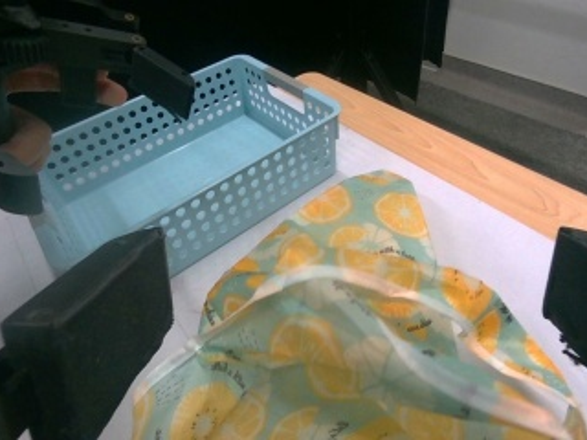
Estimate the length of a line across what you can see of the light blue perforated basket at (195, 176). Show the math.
Real span ≈ 29.3 cm
Opposite edges: (37, 237), (338, 106)
Span in the image = sqrt((338 - 37)^2 + (237 - 106)^2) = 328 px
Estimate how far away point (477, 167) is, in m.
0.471
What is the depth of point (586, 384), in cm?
27.4
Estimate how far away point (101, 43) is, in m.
0.205
